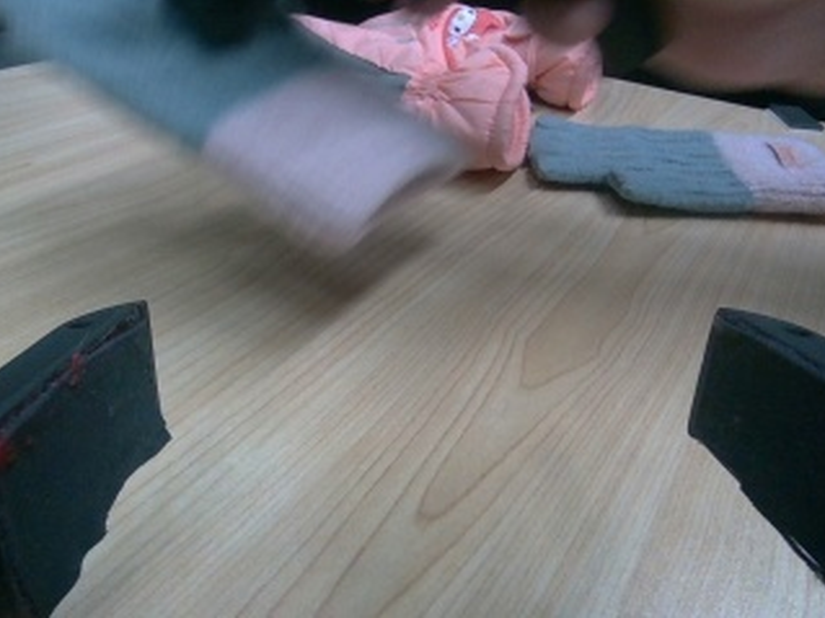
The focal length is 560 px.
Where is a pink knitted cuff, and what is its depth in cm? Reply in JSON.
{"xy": [321, 146], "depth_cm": 16.5}
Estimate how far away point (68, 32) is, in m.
0.176
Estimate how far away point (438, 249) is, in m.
0.241
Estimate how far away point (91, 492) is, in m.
0.074
